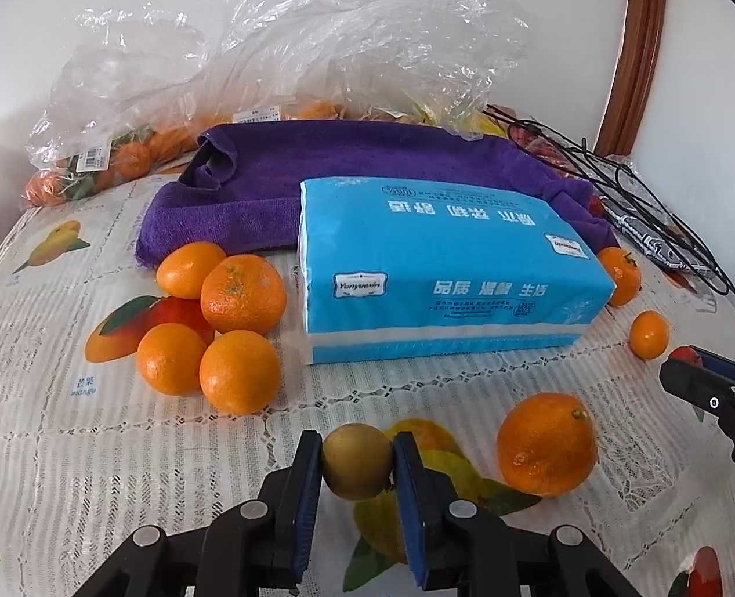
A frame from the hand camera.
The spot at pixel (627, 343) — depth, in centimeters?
20 centimeters.
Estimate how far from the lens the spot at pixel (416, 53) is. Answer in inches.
12 inches.
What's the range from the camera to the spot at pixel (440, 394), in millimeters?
158 millimeters.
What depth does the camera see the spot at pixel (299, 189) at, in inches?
11 inches.
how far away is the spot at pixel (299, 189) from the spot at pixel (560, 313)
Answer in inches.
9 inches.
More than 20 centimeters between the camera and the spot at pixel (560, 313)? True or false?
False.
